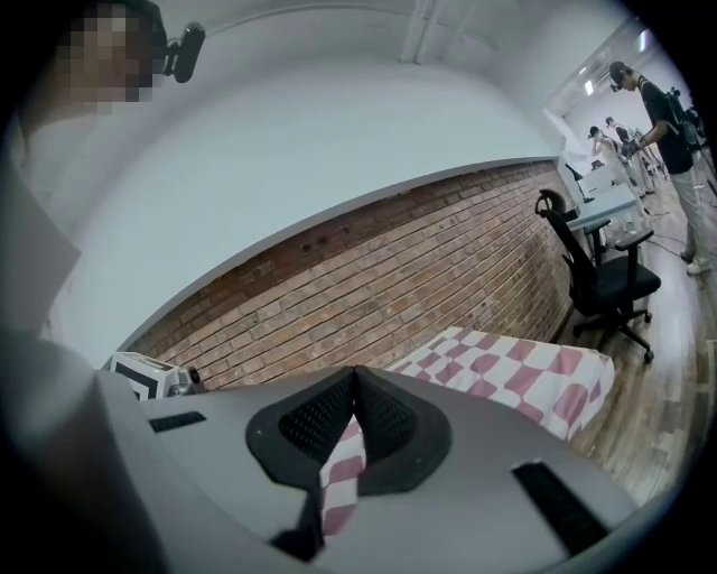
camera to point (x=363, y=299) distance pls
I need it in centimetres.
70.7
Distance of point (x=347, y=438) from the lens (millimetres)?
376
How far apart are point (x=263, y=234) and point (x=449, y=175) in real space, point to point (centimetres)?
94.8
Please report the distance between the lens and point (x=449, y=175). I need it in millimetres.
757
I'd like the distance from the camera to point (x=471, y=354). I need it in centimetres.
46.3
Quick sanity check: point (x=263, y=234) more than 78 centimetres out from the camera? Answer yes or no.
no
